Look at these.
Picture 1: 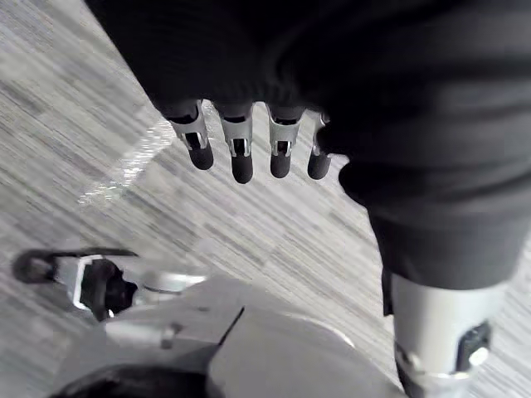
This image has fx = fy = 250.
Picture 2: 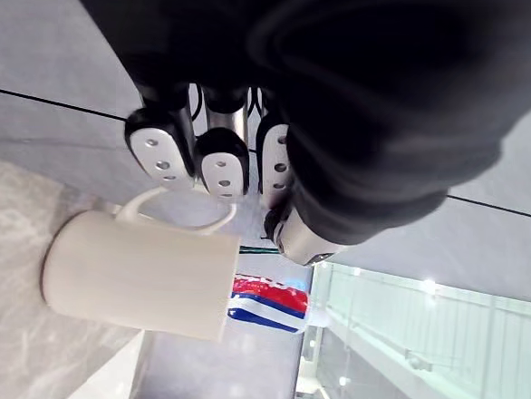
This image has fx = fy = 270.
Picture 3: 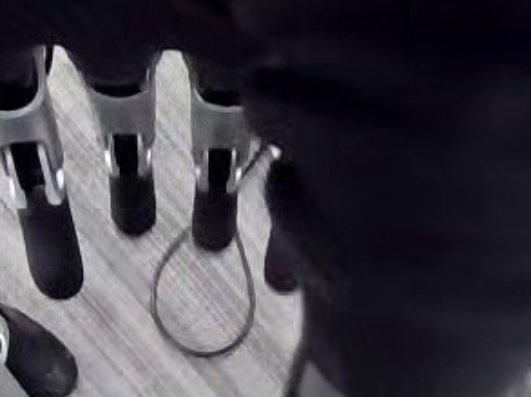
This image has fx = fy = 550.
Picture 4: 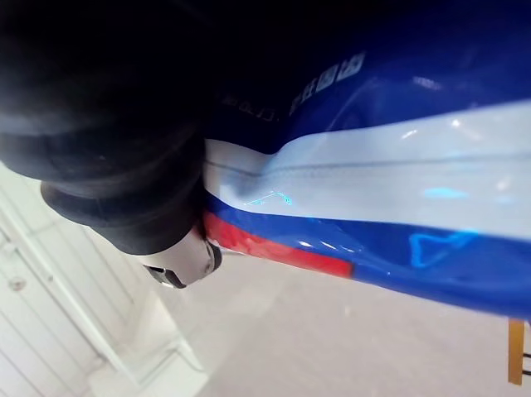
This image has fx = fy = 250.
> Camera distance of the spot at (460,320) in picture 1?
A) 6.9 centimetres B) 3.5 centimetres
A)
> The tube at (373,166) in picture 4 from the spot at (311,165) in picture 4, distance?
1.3 centimetres
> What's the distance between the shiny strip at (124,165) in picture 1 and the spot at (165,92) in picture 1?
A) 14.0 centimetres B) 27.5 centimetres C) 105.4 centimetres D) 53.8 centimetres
D)
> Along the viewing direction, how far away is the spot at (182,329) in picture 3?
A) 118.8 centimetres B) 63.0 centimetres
B)
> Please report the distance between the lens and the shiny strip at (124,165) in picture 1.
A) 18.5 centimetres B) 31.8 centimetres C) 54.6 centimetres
C)
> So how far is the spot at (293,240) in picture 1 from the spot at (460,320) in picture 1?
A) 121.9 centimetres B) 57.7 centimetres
B)
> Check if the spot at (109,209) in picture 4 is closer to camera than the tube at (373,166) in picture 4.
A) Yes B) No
B)
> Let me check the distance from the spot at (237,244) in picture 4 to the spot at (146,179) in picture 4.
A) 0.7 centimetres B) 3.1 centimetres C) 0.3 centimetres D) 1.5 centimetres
B)
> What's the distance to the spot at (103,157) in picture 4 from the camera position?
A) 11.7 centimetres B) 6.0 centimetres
B)
